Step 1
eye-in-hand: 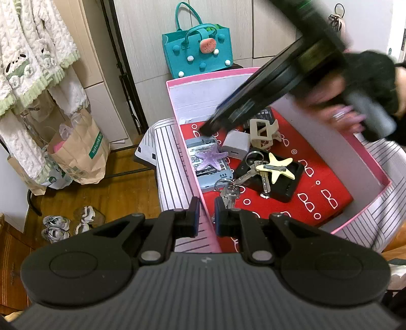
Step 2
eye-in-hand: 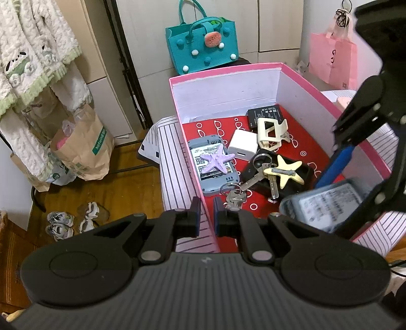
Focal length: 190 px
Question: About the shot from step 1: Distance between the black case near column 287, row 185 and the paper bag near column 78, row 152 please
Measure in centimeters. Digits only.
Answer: 92.8

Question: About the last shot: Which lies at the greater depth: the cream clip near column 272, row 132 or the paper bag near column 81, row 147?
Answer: paper bag

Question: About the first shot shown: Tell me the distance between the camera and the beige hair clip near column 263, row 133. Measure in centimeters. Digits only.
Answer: 31.1

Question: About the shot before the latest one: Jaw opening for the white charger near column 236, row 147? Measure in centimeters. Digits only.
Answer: 4.2

